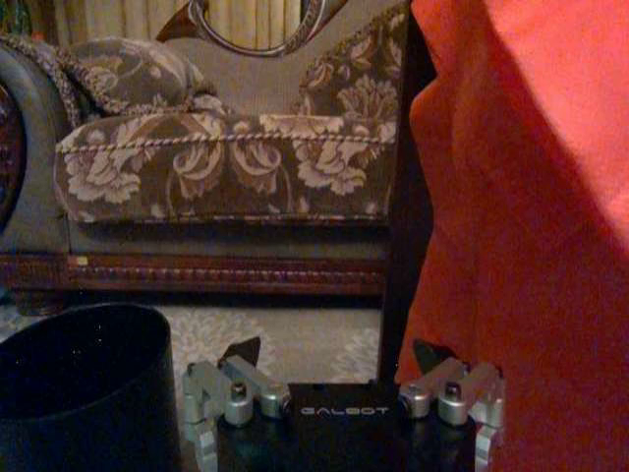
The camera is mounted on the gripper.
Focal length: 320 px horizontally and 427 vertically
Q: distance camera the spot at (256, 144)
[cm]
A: 85.0
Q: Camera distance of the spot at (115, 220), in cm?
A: 86.2
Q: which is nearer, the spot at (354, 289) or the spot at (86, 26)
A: spot at (354, 289)
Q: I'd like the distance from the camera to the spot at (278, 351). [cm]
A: 90.8
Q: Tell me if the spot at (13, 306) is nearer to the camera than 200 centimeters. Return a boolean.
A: True
